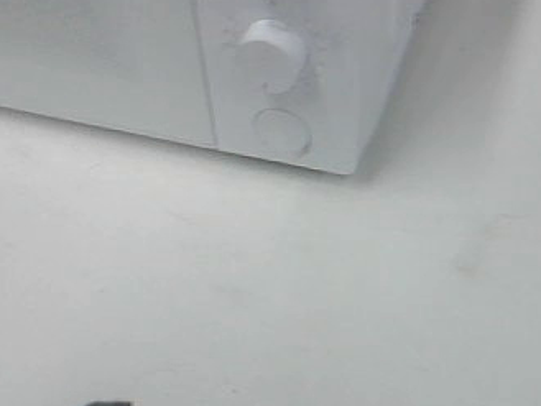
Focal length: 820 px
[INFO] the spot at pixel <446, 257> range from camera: 19.0 inches
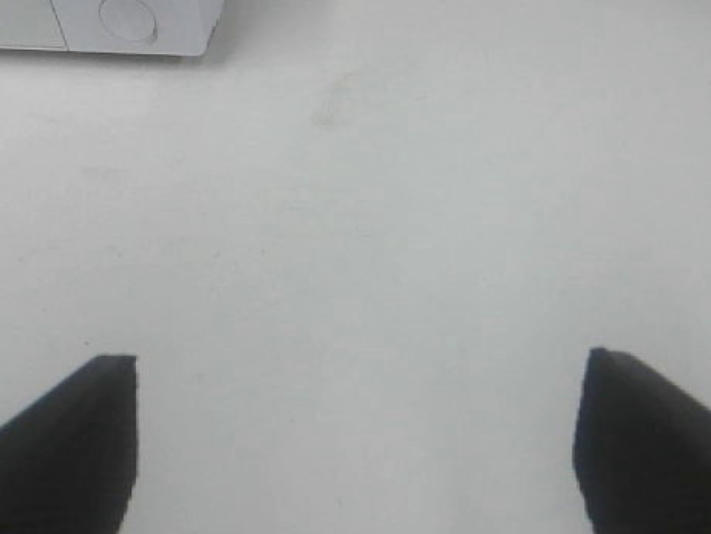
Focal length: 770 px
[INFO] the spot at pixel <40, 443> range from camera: 3.5 inches
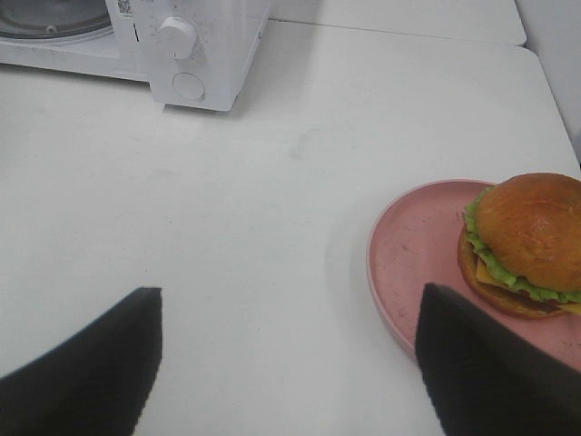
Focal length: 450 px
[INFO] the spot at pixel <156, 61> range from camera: 18.8 inches
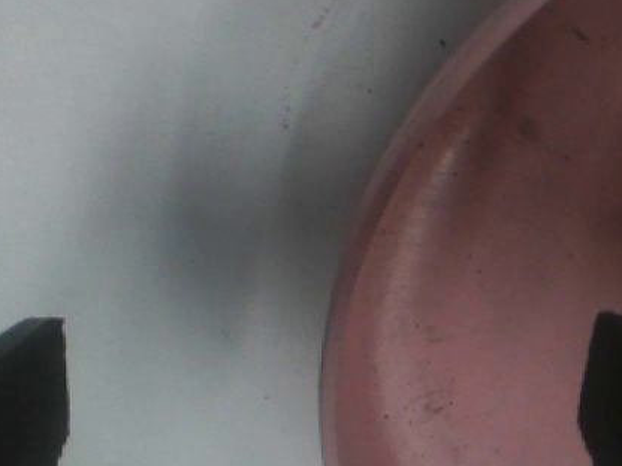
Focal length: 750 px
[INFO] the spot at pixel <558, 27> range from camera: 5.2 inches
